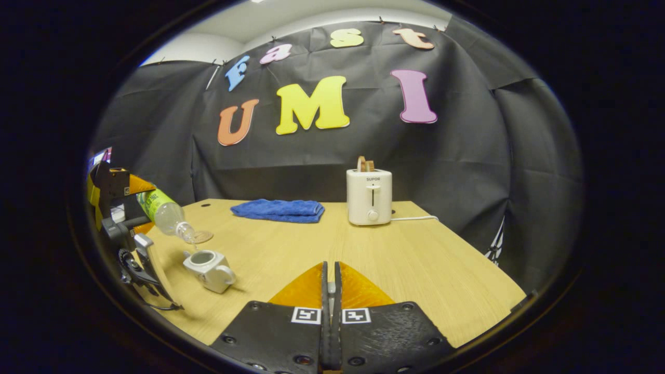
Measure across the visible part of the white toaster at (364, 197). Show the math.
Physical size ≈ 12.4 cm
Endpoints: (347, 197), (391, 197)
Apparent size = 391 - 347 = 44 px
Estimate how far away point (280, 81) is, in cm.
67.0
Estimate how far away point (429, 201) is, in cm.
61.3
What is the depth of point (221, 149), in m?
0.799
